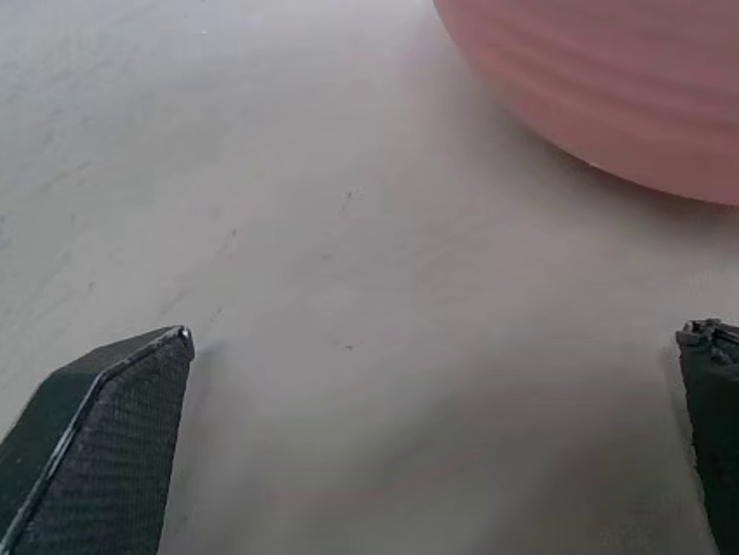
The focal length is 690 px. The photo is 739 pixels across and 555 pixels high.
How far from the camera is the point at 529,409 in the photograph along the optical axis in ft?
0.332

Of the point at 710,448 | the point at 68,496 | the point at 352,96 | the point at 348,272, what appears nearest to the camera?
the point at 68,496

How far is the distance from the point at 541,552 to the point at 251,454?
0.042 m

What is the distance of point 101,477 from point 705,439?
7.3 cm

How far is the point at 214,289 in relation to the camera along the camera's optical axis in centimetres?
12.2

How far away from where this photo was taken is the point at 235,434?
10.2 cm

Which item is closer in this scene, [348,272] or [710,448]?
[710,448]

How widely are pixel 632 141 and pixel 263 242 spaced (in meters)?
0.066

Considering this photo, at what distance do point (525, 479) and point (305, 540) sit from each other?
31 mm

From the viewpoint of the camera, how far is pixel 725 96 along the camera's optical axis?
0.293 feet

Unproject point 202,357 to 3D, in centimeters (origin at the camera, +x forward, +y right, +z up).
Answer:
(11.3, -2.7, -1.3)

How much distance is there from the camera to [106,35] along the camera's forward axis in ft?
0.629

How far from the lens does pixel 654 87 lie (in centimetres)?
9.4

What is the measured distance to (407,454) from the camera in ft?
0.321

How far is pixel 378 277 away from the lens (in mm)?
121

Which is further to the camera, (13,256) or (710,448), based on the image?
(13,256)

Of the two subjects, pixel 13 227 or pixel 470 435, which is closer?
pixel 470 435

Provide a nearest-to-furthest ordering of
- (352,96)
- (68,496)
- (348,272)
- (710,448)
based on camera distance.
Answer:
(68,496) < (710,448) < (348,272) < (352,96)

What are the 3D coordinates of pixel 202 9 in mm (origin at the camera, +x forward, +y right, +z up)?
(197, -47, 76)

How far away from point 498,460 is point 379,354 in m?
0.025

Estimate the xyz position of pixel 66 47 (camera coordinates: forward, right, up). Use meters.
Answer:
(0.189, -0.083, 0.063)

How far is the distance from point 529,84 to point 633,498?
68 mm

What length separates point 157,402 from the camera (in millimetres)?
86
